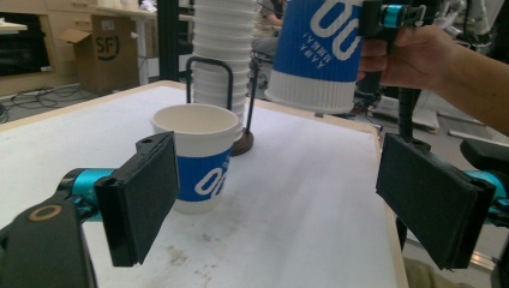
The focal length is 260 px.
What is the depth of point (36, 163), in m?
0.302
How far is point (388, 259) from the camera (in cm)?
23.7
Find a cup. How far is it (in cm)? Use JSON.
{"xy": [202, 123], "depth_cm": 27.4}
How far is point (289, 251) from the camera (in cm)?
23.2
